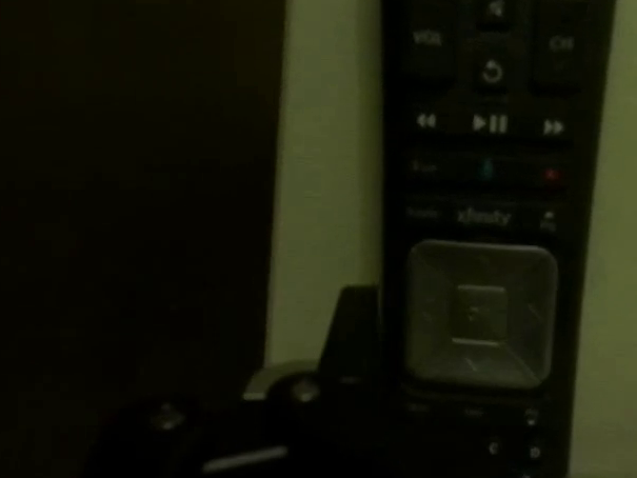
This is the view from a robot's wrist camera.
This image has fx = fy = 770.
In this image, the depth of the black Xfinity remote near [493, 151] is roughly 152 millimetres.
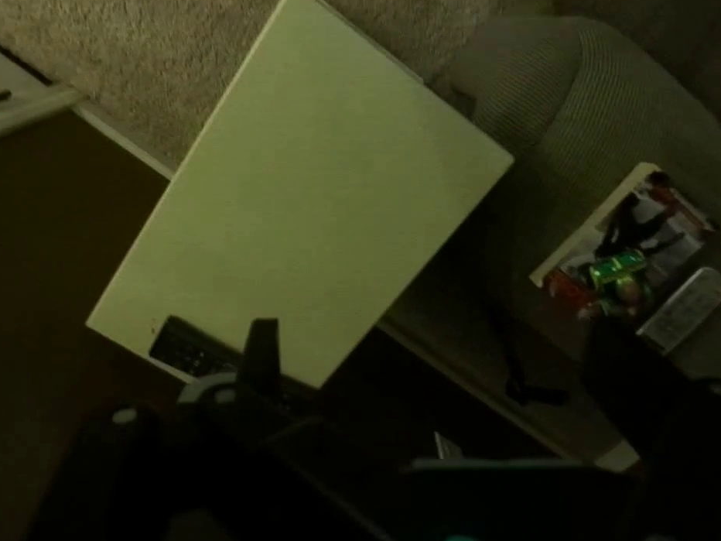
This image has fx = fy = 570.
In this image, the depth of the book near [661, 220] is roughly 624 millimetres.
